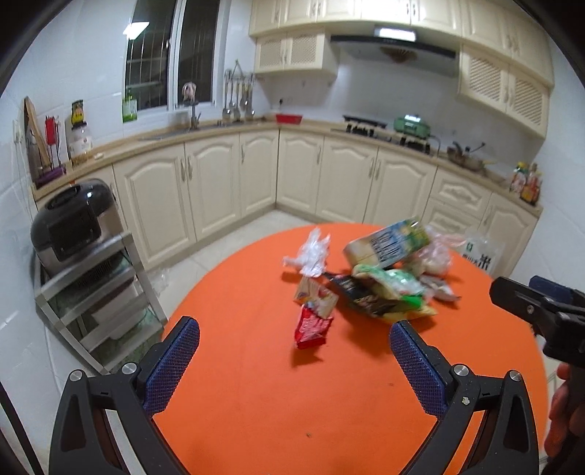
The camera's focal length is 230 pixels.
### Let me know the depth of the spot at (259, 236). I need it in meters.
1.808 m

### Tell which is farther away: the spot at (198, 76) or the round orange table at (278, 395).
the spot at (198, 76)

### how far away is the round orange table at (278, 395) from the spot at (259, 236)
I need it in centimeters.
164.2 cm

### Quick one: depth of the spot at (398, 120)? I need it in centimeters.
132.3 cm

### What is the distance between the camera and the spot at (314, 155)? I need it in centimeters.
175.9 cm

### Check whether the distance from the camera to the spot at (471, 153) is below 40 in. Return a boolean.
false

